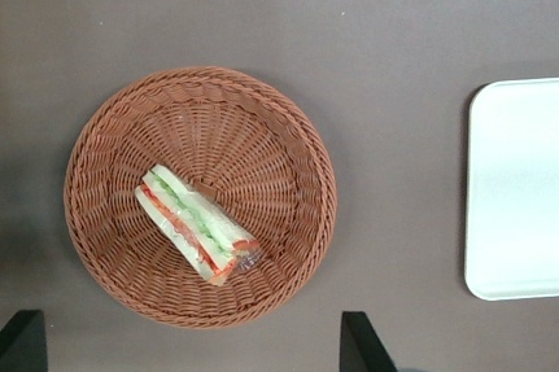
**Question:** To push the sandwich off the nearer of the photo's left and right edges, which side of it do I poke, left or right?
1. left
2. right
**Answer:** 2

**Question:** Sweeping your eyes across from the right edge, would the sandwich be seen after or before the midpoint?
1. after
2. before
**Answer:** 1

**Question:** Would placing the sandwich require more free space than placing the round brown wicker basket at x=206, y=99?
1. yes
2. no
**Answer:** 2

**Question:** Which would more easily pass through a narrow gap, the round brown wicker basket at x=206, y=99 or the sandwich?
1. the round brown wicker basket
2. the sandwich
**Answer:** 2

